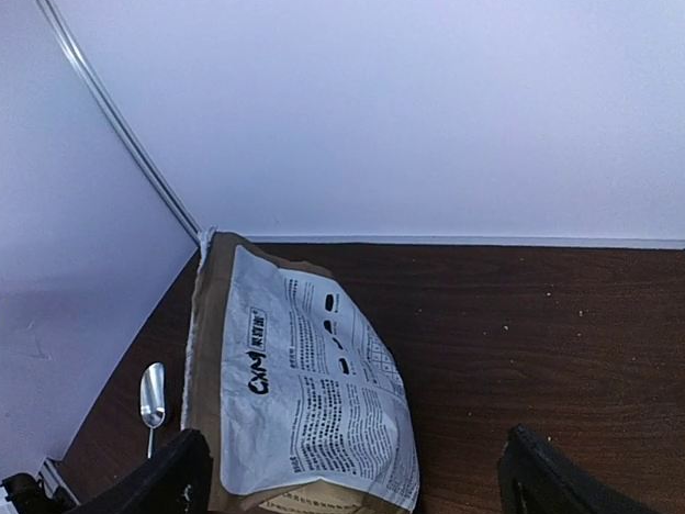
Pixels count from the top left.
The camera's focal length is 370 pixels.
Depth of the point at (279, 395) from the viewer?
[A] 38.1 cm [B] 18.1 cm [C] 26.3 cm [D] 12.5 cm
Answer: C
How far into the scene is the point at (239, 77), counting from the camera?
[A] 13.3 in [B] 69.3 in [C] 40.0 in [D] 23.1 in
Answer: D
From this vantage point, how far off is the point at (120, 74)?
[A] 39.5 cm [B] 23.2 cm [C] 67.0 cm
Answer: C
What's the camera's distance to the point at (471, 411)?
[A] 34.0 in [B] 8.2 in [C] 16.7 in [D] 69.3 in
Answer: C
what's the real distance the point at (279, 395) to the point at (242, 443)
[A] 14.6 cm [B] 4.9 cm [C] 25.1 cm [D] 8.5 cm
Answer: B
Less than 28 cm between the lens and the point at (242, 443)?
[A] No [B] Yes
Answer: B
